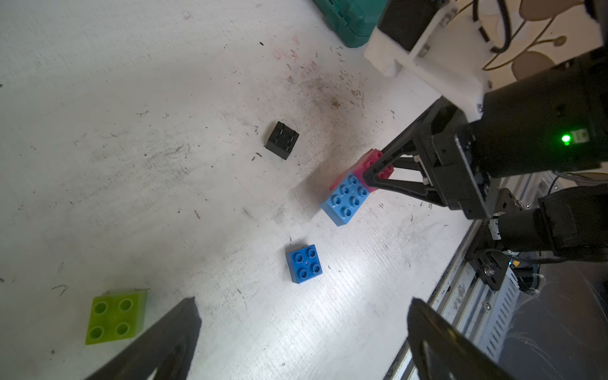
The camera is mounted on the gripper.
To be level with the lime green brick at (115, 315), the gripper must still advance 45 mm.
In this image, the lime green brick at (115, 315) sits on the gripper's left.
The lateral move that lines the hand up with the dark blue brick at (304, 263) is 2 mm right.
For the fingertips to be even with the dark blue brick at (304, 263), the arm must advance 112 mm.
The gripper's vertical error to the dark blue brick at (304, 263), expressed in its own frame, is 85 mm down.
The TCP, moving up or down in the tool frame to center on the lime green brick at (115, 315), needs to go 71 mm down.
